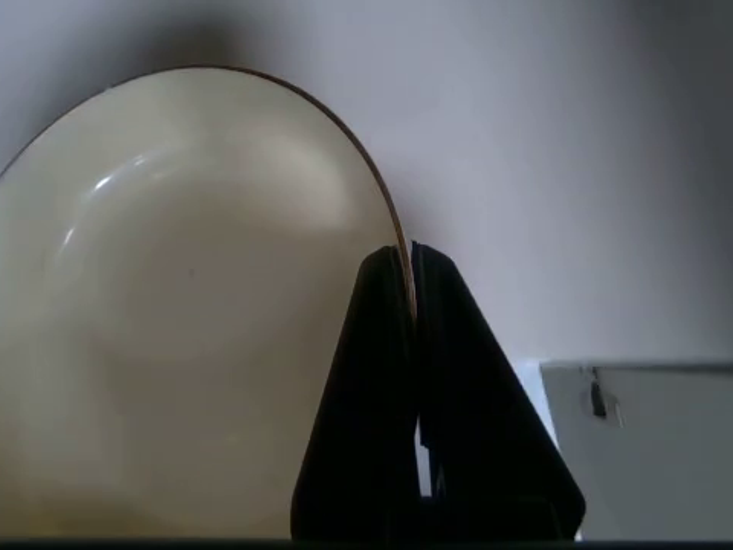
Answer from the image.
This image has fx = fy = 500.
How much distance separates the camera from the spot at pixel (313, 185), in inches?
About 6.2 in.
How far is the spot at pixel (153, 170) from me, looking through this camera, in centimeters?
About 17.1 cm.
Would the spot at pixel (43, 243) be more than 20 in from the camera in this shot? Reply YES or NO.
NO.
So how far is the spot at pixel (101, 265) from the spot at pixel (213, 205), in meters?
About 0.045 m.
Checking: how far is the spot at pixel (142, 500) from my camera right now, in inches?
About 6.1 in.
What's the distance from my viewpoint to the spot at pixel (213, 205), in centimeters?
About 16.8 cm.
